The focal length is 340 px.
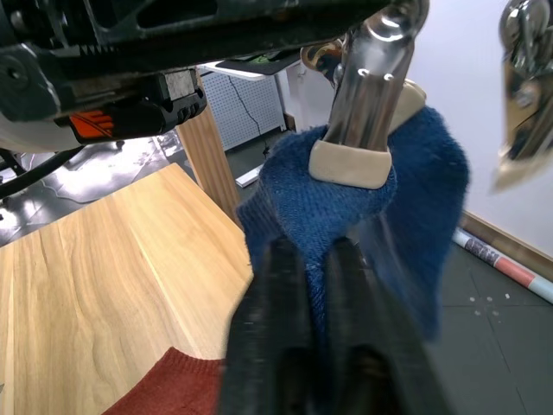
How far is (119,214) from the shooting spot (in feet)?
1.491

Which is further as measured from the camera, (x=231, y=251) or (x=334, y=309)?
(x=231, y=251)

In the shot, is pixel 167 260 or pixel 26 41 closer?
pixel 26 41

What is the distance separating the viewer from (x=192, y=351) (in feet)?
0.925

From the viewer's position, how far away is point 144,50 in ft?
0.232

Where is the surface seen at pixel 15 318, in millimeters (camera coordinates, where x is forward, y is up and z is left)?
(344, -120, 274)

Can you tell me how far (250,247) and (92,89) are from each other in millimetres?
62

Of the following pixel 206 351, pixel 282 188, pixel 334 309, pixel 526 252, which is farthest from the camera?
pixel 526 252

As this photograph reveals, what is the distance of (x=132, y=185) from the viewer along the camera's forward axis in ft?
1.657

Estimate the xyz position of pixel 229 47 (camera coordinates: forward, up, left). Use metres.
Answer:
(0.069, 0.032, 0.010)

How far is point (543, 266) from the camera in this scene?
0.964m

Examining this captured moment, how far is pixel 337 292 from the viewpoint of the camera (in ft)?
0.221

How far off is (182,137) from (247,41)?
34.4cm

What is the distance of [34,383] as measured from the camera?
283 millimetres

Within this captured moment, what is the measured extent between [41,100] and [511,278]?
1.251m

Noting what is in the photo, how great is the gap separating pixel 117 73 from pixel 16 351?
0.358 meters

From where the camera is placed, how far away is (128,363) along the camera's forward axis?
0.282 m

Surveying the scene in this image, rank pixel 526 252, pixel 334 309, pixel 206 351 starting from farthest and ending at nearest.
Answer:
pixel 526 252 → pixel 206 351 → pixel 334 309

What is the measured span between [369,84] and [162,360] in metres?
0.268

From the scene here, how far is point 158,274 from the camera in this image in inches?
14.12

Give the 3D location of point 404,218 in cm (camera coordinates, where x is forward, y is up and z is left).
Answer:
(11.5, -0.5, -4.4)

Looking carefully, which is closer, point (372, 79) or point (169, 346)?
point (372, 79)
